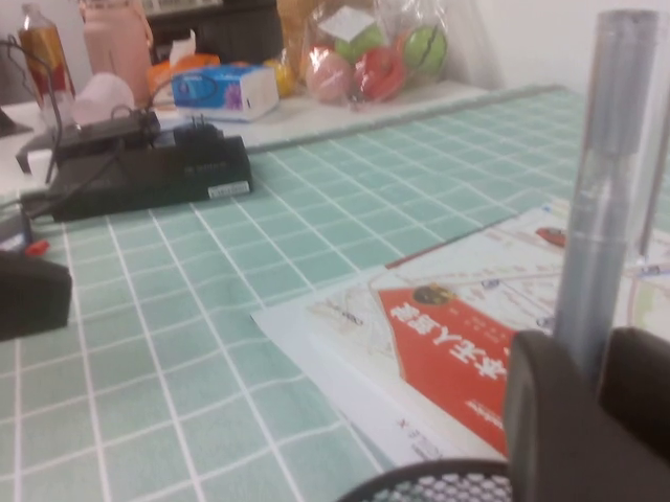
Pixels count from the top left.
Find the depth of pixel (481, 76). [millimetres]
1179 mm from the camera.

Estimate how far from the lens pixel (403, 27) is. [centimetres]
Maybe 114.3 cm.

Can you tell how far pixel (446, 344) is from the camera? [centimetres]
Approximately 39.8 cm.

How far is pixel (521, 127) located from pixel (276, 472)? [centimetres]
Best guess: 67.7 cm.

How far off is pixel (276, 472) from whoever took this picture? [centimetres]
The depth is 31.9 cm.

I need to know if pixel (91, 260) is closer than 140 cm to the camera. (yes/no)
Yes.

